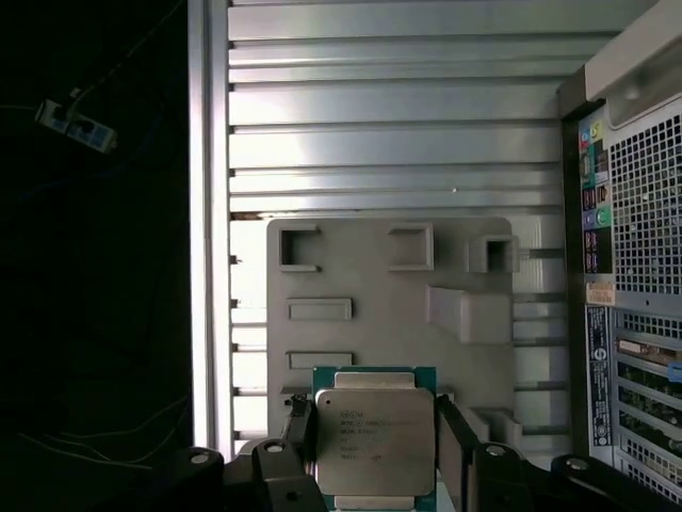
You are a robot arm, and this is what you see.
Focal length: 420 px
The surface at (293, 481) sits 9.3 cm from the camera.
Measured from the camera, the surface at (314, 281) is 37.5 cm away.
From the viewpoint of this photo, the surface at (678, 196) is 25.7 cm away.
The surface at (339, 284) sits 37.5 cm from the camera.
Comparing the surface at (68, 422) and the surface at (261, 272), the more distant object is the surface at (68, 422).
The distance between the camera and the surface at (584, 50) comes out to 37.9 cm.
